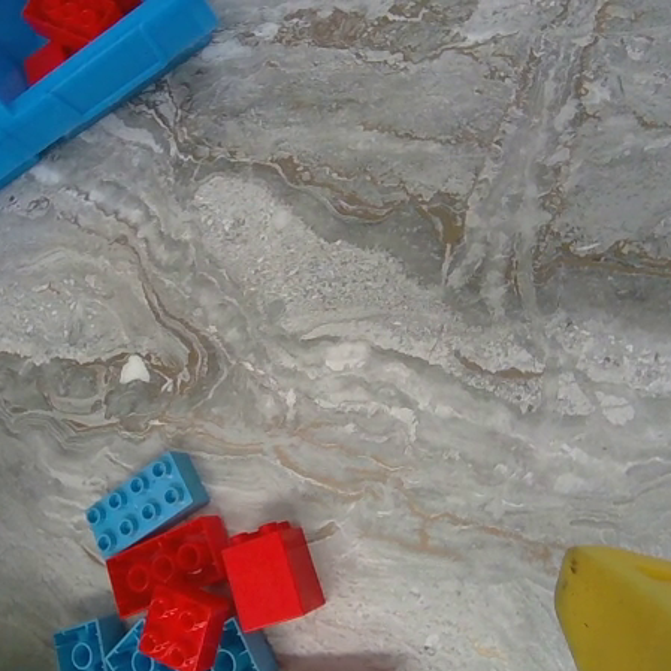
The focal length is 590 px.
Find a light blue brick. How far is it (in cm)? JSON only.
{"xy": [81, 646], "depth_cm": 30.9}
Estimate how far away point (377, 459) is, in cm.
28.9
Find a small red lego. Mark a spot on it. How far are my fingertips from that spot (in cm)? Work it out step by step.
Where the fingertips would meet: pixel (271, 580), depth ≈ 9.3 cm
Small red lego: pixel (271, 574), depth ≈ 26.5 cm
Forward = object depth - fingertip depth = 26.5 - 9.3 = 17.2 cm
Right of the fingertips ≈ 0.2 cm
Down from the fingertips ≈ 6.2 cm
Straight-line distance = √(forward² + right² + down²) = √(17.2² + 0.2² + 6.2²) = 18.3 cm
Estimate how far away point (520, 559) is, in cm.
25.4
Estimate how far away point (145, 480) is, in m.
0.315
